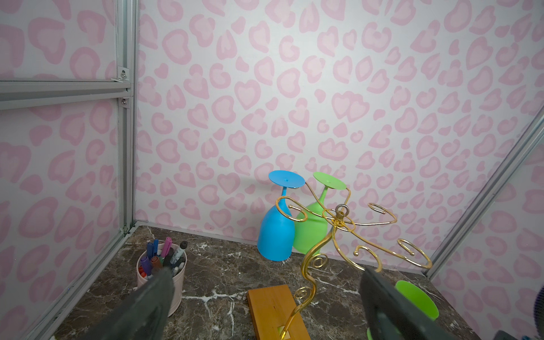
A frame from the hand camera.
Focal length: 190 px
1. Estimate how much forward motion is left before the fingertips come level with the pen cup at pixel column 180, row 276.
19.9 cm
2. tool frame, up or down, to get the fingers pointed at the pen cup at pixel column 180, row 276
Down
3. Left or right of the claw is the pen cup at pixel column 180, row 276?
Left
